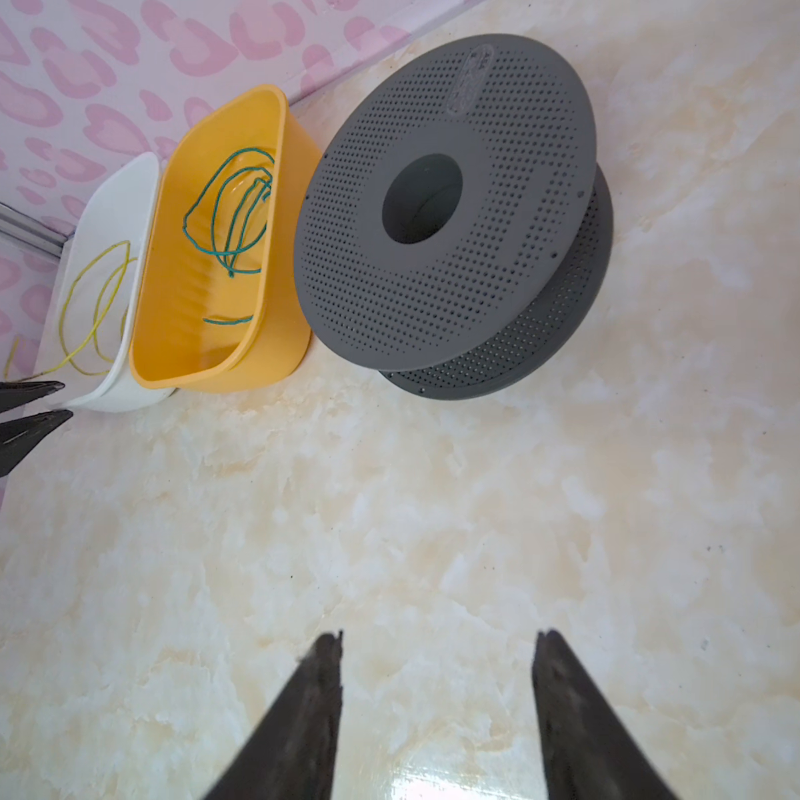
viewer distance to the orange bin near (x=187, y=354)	422 millimeters
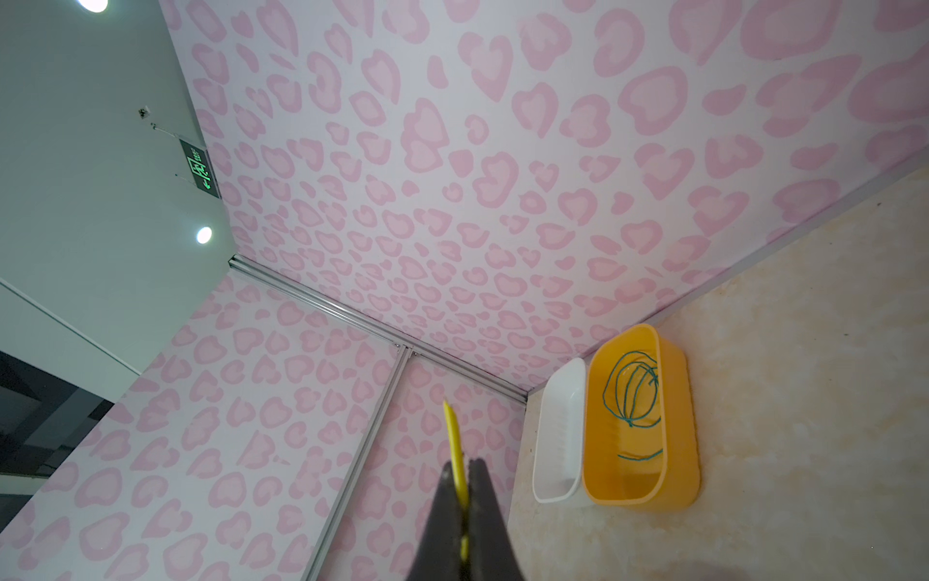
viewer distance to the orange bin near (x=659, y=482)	375 millimeters
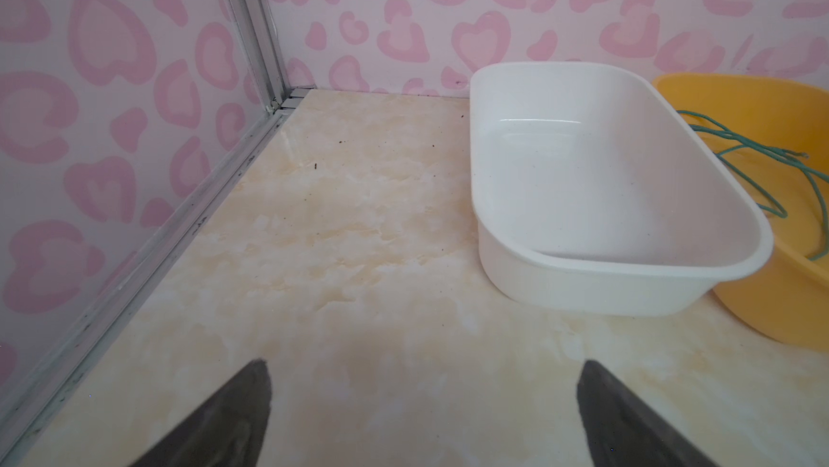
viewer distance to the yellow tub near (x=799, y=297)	171 millimeters
